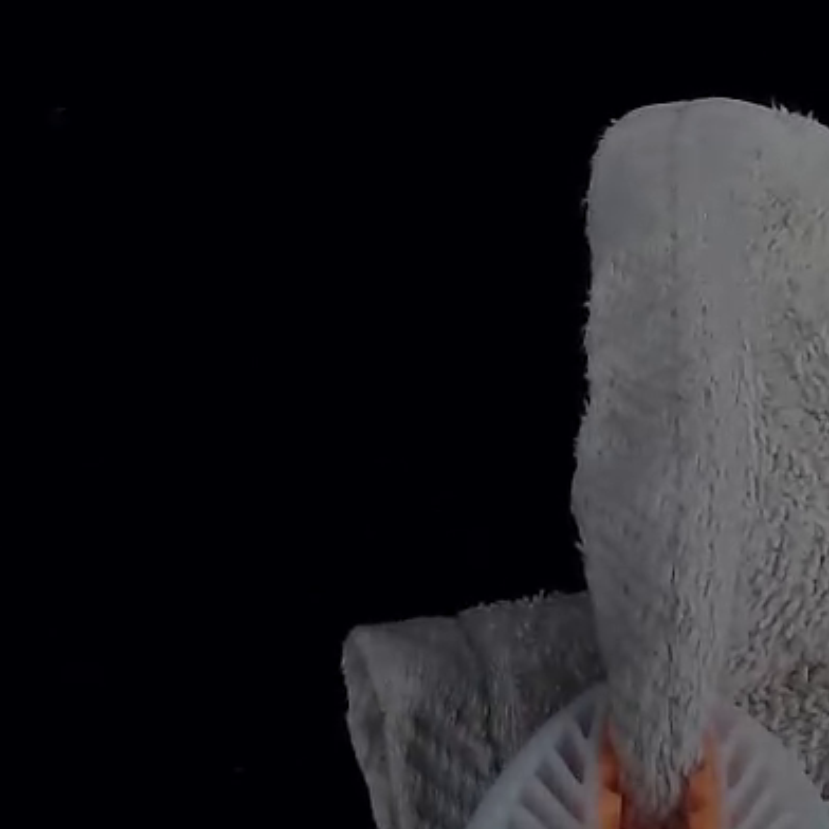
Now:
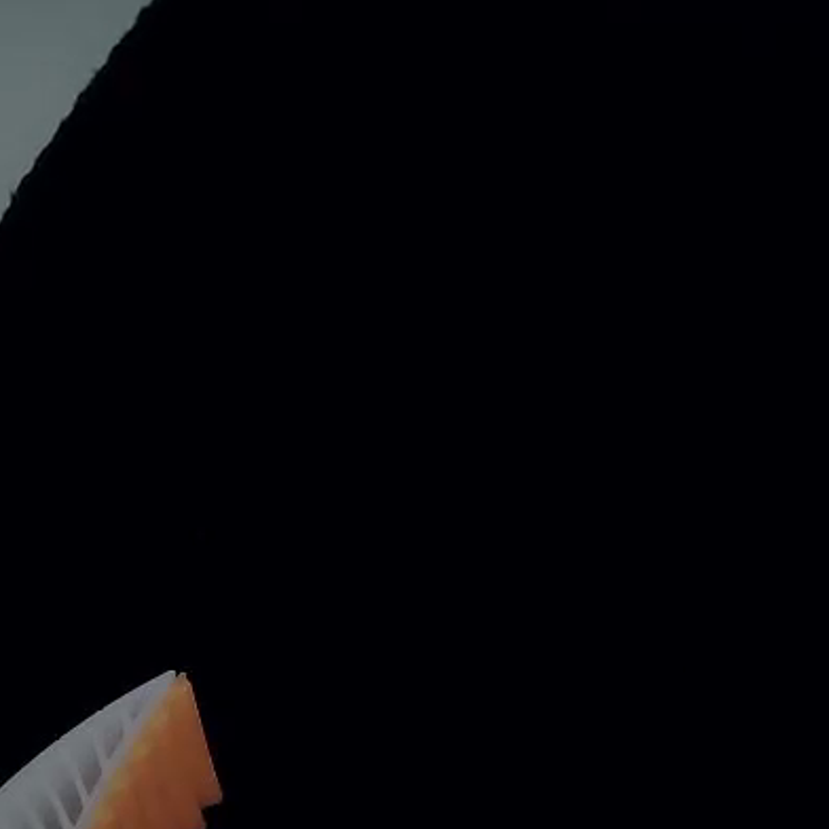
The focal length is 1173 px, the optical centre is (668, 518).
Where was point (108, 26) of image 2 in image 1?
out of view
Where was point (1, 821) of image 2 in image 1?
on the gripper
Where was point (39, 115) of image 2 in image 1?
out of view
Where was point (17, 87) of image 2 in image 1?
out of view
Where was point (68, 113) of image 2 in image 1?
out of view
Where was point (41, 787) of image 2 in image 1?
on the gripper
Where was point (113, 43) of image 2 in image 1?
out of view
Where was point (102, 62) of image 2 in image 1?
out of view
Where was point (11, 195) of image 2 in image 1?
out of view
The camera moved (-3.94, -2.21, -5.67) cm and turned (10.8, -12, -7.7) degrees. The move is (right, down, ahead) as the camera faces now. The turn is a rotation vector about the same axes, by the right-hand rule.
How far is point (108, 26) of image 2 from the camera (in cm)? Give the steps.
In image 1: out of view, so can't triangulate
Depth ≈ 38.5 cm
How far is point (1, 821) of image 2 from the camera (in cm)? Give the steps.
In image 1: it moves with the camera, so can't triangulate
Depth ≈ 9.1 cm
